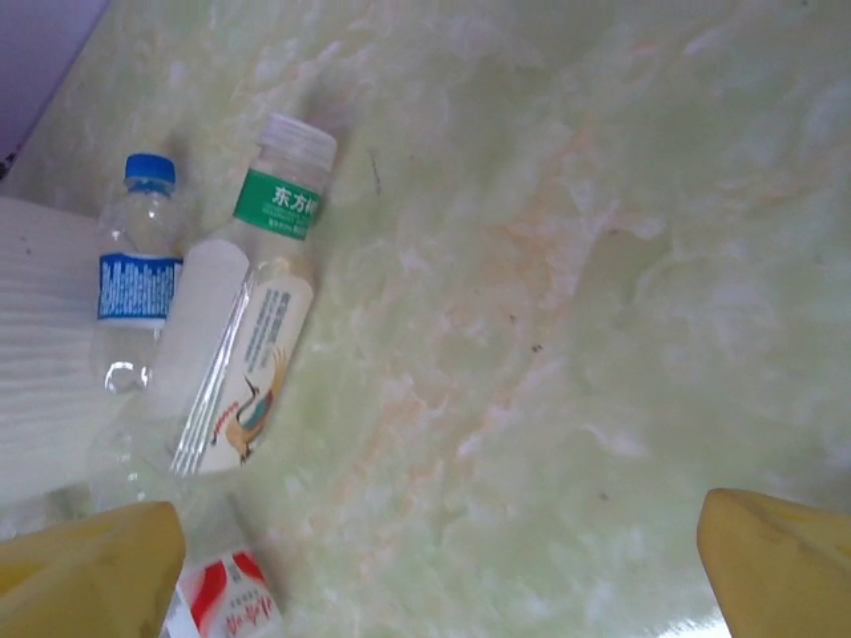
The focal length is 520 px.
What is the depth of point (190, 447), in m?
0.275
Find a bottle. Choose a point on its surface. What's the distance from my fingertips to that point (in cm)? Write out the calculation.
Where the fingertips would meet: pixel (438, 522), depth ≈ 9.3 cm
Bottle: pixel (140, 226), depth ≈ 33.2 cm
Ahead = object depth - fingertip depth = 33.2 - 9.3 = 23.9 cm
Right of the fingertips ≈ -18.8 cm
Down from the fingertips ≈ -9.7 cm
Total distance = sqrt(ahead^2 + right^2 + down^2) = sqrt(23.9^2 + (-18.8)^2 + (-9.7)^2) = 31.9 cm
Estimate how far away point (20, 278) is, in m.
0.313
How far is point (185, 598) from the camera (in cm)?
27.9
